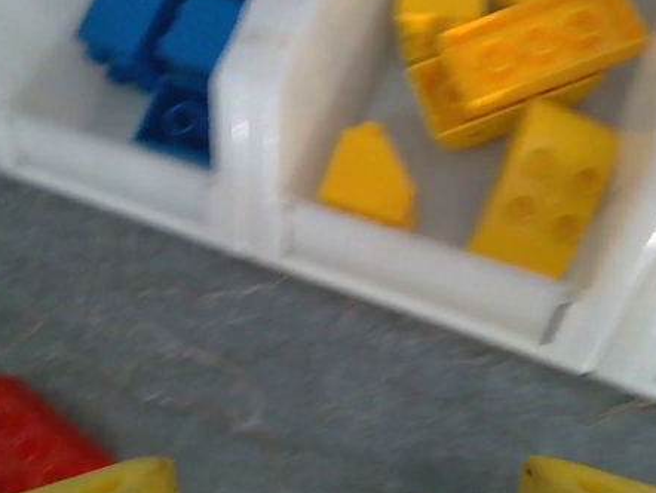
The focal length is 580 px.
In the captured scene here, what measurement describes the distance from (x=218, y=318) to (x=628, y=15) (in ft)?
0.612

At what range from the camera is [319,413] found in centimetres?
21.7

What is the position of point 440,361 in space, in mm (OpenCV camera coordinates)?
(42, 43, 214)

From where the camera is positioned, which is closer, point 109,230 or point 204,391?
point 204,391

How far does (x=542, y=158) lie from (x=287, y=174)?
3.30 inches

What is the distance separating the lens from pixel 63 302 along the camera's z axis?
9.96 inches

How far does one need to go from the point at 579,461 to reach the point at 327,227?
0.119m

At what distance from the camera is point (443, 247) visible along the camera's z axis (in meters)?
0.179

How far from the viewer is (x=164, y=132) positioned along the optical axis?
0.241m

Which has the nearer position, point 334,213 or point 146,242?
point 334,213

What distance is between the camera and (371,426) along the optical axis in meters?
0.212

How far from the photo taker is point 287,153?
18.7cm

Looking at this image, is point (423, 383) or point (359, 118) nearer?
point (423, 383)

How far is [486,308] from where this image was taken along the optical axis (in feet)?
0.587

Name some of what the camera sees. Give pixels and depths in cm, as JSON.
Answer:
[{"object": "containers", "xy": [256, 123], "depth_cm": 17.5}]

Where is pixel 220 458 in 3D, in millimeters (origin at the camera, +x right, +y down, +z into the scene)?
(-41, 81, 220)

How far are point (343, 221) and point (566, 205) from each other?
2.89 inches

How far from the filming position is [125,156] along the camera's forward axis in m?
0.213
